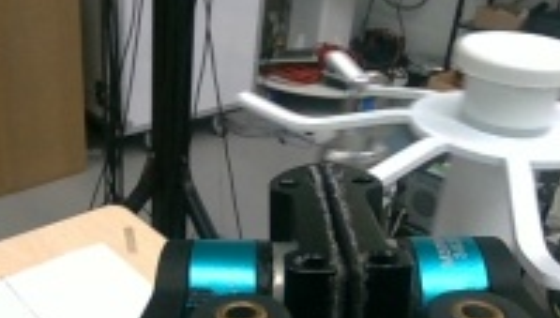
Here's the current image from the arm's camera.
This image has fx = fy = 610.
- How far into the scene is the spot at (74,150), counting from the camera?
a) 13.8 ft
b) 7.4 ft
c) 25.9 ft
- b
- Checking: how far is the spot at (226,116) from my camera right now?
a) 18.2 ft
b) 9.7 ft
- b
- The spot at (74,150) is how far from the spot at (243,29)?
a) 2.9 ft
b) 6.1 ft
- a
